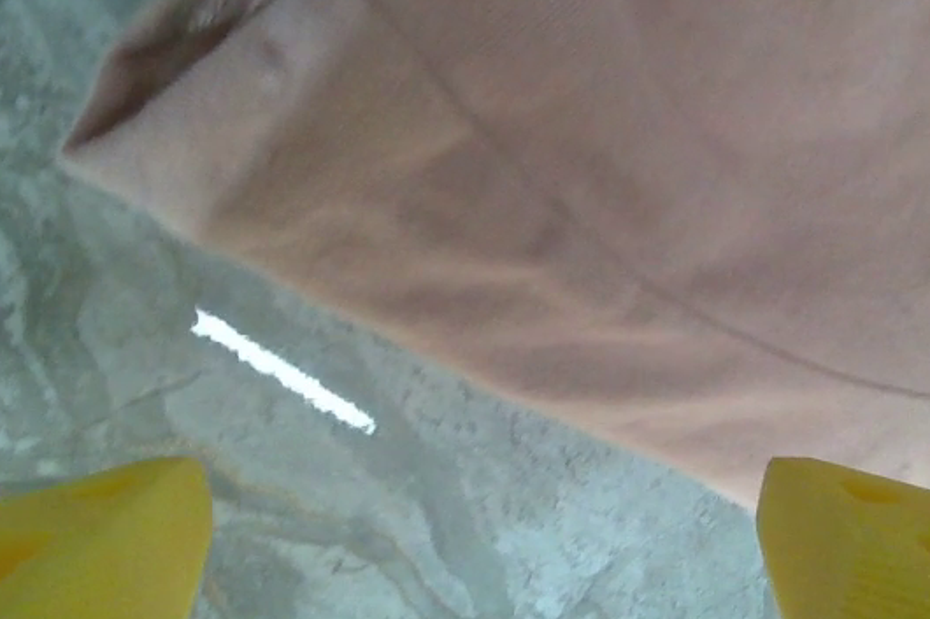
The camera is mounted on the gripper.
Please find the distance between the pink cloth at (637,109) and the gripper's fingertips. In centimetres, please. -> about 7.1 centimetres
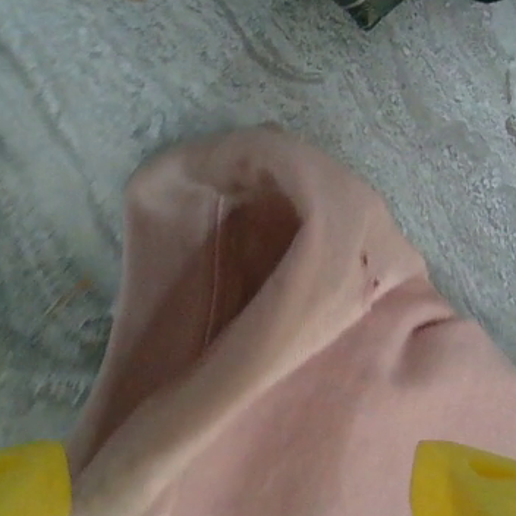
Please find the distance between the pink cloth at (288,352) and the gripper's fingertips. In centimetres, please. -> about 3.4 centimetres
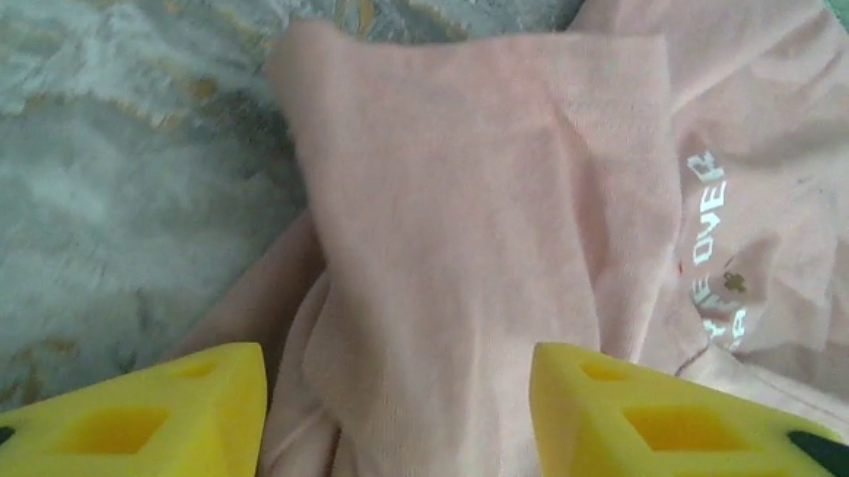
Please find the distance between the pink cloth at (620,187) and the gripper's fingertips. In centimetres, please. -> about 9.6 centimetres
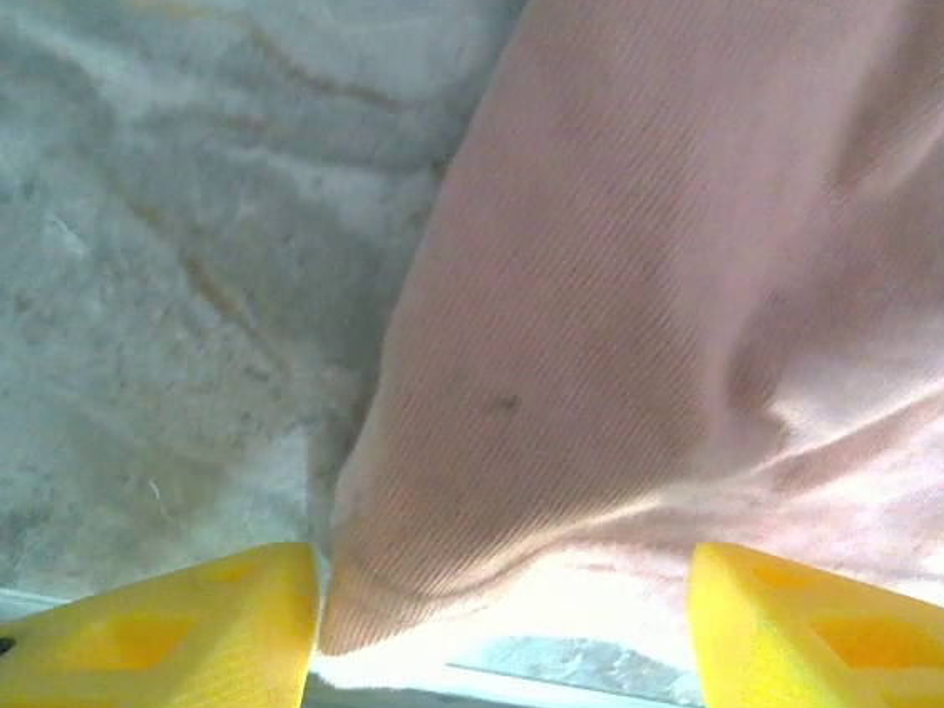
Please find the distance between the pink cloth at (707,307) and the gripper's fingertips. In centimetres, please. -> about 4.7 centimetres
